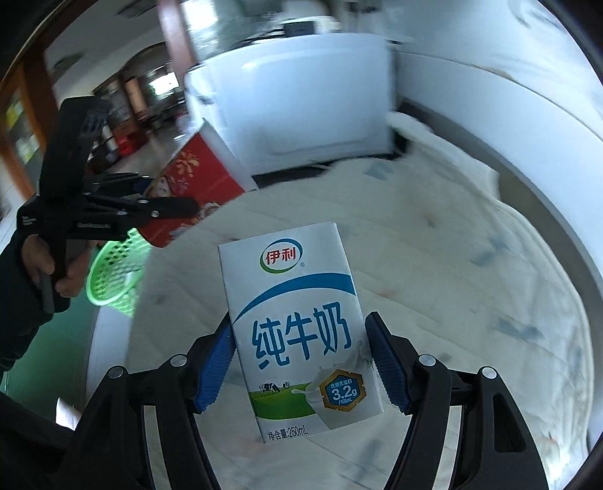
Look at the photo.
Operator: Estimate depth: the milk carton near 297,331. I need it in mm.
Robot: approx. 109 millimetres
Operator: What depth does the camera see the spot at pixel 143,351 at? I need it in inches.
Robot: approx. 8.9 inches
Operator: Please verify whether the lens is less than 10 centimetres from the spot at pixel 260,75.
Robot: no
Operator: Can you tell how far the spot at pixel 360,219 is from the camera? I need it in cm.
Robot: approx. 30.8 centimetres
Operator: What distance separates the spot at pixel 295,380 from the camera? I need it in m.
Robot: approx. 0.101 metres
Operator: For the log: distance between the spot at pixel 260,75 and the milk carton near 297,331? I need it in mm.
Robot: approx. 363 millimetres
